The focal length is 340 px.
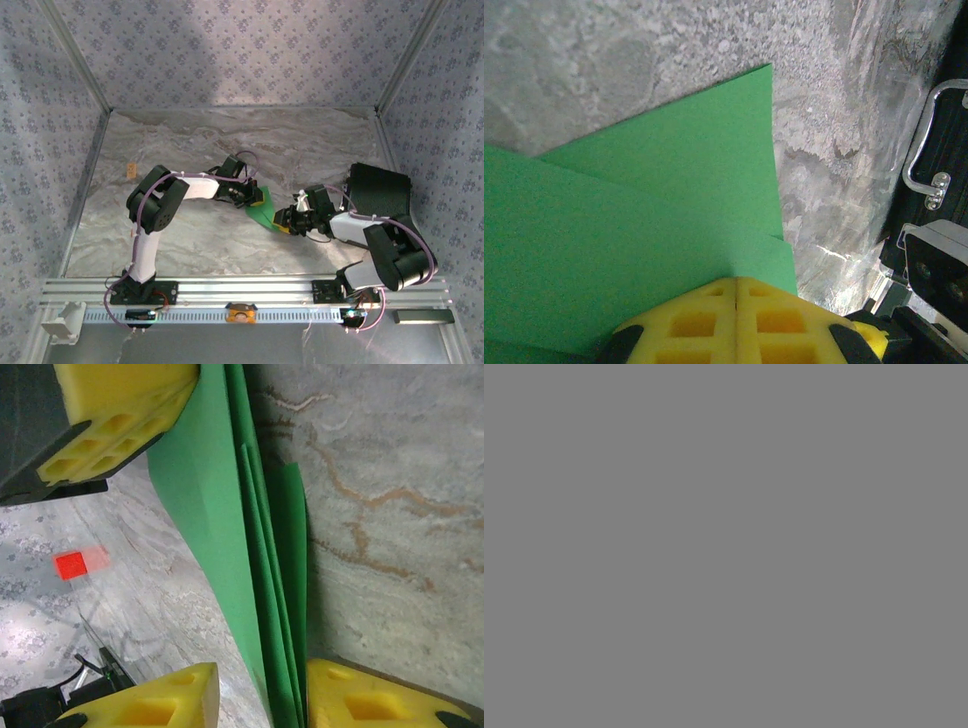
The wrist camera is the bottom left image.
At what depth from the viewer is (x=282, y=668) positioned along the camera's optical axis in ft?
0.291

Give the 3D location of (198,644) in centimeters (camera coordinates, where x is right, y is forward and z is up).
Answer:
(-2.4, 18.7, -5.4)

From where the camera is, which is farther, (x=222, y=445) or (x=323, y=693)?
(x=222, y=445)

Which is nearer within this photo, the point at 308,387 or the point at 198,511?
the point at 308,387

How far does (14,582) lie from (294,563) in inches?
28.70

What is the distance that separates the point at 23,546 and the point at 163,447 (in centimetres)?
66.0

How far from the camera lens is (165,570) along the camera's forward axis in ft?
0.643

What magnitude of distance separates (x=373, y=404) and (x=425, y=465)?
16mm

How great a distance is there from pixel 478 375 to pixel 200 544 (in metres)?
0.102

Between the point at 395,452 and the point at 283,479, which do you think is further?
the point at 283,479

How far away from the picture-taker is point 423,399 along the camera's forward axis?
57mm

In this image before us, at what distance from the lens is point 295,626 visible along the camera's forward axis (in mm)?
94

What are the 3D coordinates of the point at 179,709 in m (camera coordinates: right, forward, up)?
(-0.012, 0.068, -0.032)

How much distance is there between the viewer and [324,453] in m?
0.079

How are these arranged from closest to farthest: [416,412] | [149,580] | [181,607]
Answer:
[416,412], [181,607], [149,580]

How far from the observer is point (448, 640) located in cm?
6.7

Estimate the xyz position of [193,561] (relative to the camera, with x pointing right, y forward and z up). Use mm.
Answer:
(-22, 159, -7)

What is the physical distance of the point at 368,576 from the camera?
79 mm

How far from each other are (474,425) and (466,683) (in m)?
0.049

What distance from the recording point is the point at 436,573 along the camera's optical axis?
0.065 meters

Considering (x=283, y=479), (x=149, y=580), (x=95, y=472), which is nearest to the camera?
(x=283, y=479)

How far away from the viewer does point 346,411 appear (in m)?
0.070

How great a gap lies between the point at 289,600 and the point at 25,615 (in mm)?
739
